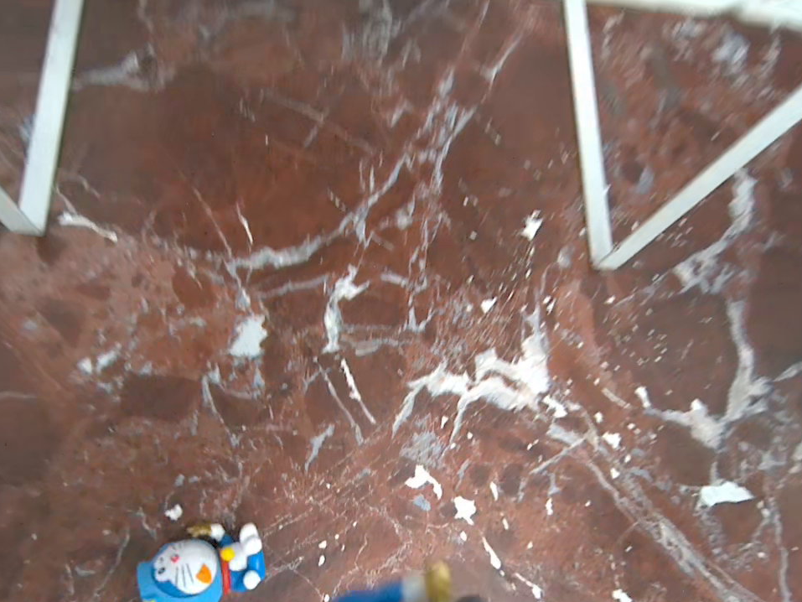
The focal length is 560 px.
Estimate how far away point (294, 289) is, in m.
0.27
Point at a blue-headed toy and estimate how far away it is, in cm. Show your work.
Location: (206, 567)
Edges: (180, 541), (220, 599)
Apparent size = √((220 − 180)² + (599 − 541)²) = 70 px
Real size ≈ 2.6 cm
Depth = focal length × real size / apparent size = 560 × 2.6 / 70 = 20.8 cm
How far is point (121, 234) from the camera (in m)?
0.27
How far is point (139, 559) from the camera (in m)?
0.23
